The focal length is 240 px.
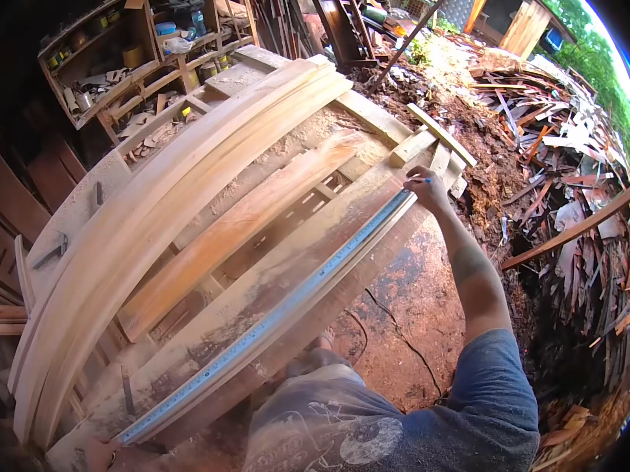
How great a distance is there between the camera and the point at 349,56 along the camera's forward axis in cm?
219.8

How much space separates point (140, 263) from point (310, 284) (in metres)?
0.421

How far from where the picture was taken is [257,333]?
407mm

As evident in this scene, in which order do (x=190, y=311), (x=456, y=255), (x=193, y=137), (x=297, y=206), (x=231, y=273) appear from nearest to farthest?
(x=456, y=255)
(x=193, y=137)
(x=190, y=311)
(x=231, y=273)
(x=297, y=206)

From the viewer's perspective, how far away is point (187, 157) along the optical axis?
54.1 cm

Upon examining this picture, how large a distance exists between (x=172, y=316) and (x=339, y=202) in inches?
29.37

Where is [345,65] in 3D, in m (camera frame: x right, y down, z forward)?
(0.336, -1.785, 2.056)

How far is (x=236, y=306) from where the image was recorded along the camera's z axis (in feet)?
1.701

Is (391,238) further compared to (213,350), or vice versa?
(391,238)

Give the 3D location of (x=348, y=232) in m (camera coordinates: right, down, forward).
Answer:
(0.087, -0.009, 0.622)

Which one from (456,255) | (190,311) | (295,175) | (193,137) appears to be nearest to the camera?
(456,255)

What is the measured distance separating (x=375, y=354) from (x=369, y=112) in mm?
1263

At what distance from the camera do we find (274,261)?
0.573m

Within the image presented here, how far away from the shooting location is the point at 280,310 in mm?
431

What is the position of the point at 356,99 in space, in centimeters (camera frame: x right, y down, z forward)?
(17.3, -55.2, 85.8)

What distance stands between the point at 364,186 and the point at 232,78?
0.801 metres

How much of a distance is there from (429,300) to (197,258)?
1467 millimetres

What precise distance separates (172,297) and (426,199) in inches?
24.56

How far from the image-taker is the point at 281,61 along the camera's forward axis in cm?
92.3

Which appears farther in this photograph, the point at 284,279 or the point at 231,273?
the point at 231,273

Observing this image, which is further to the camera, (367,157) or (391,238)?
(367,157)

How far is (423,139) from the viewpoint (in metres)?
0.755

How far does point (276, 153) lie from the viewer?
743mm
